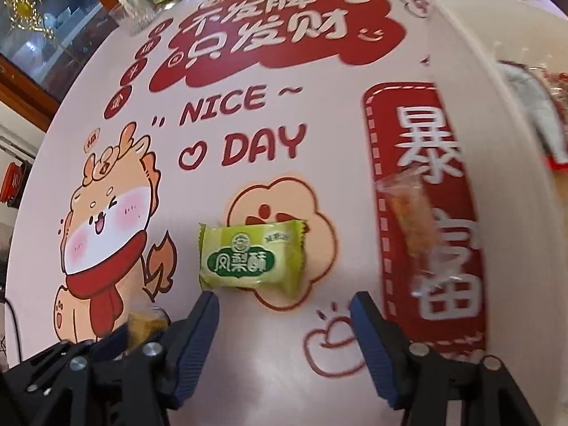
the green pastry packet width (real) (cm) ... 3.9
the green pastry packet z-depth (cm) ... 15.7
physical length of the green pastry packet (cm) ... 6.7
depth of the white bin (cm) ... 9.7
